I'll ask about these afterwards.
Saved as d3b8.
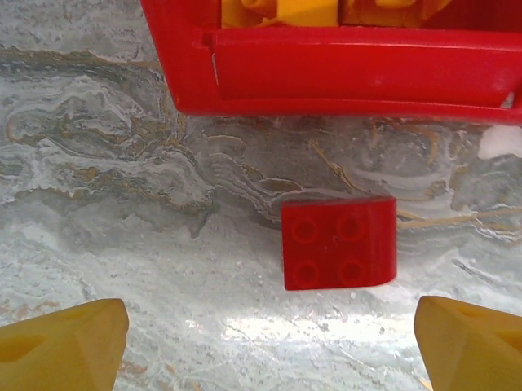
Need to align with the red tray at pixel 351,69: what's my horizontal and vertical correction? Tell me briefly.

Needs 2.3 centimetres right and 6.5 centimetres up to point at the red tray at pixel 351,69.

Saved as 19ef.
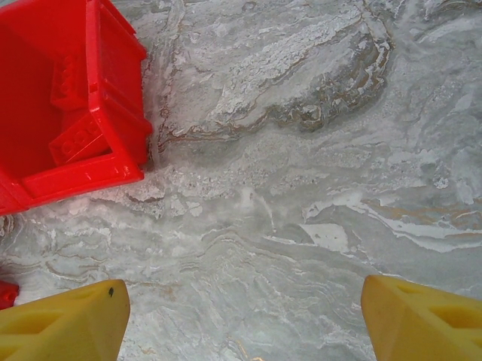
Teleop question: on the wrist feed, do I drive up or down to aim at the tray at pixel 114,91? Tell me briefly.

It has to go up to point at the tray at pixel 114,91.

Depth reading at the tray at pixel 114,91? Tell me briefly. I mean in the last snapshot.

Looks like 22.8 centimetres.

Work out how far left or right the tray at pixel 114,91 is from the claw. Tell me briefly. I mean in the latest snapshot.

Estimate: 10.0 centimetres left.

